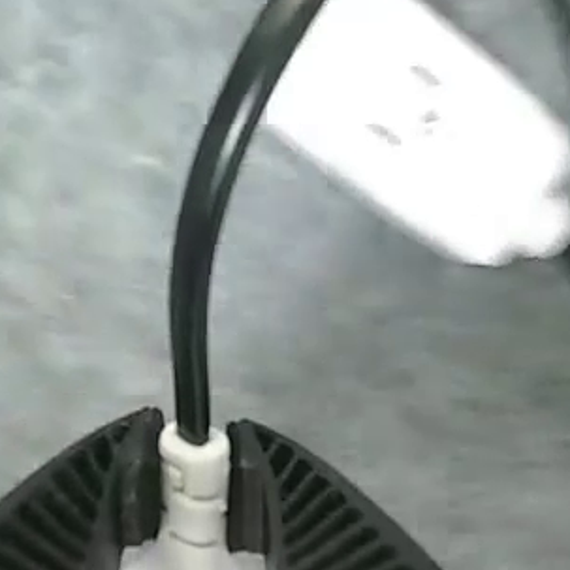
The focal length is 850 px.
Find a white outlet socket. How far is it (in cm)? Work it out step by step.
Location: (426, 117)
Edge pixels: (380, 212), (492, 61)
Apparent size = √((492 − 380)² + (212 − 61)²) = 188 px
Actual size ≈ 3.2 cm
Depth = focal length × actual size / apparent size = 850 × 3.2 / 188 = 14.5 cm
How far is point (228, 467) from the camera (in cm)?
12.2
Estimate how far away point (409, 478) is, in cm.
17.8
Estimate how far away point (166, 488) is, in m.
0.122
